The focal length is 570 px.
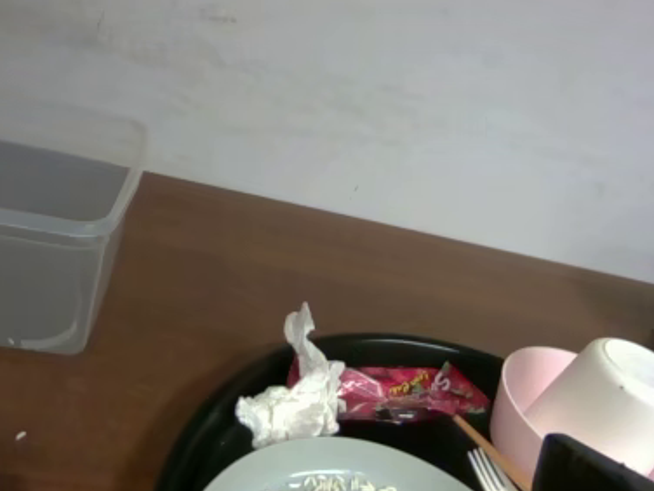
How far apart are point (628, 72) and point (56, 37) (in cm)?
56.7

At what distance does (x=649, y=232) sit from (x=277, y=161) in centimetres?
44.2

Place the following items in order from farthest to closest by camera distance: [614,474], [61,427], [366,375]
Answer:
1. [366,375]
2. [61,427]
3. [614,474]

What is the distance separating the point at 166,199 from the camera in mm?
552

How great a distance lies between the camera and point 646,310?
25.73 inches

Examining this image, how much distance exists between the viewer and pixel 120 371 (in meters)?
0.331

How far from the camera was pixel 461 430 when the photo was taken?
1.198ft

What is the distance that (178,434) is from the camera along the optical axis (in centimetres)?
30.4

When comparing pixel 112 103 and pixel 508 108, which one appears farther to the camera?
pixel 508 108

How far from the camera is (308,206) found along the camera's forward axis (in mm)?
635

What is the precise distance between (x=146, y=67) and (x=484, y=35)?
0.330 metres

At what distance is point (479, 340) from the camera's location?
0.494 m

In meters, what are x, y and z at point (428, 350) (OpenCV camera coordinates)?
(0.071, 0.075, 0.409)

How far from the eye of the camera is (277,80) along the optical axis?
568mm

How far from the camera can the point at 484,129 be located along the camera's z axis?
616 mm

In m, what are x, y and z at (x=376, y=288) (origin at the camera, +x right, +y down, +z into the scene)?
(0.043, 0.039, 0.520)

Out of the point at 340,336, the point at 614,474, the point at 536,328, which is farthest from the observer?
the point at 536,328

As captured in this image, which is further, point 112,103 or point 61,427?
point 112,103

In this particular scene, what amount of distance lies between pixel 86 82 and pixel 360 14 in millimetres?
277

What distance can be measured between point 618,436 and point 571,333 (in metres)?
0.257

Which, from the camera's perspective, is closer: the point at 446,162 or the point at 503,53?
the point at 503,53

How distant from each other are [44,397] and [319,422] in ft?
0.510

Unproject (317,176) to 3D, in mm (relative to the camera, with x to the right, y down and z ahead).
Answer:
(-12, -74, 621)
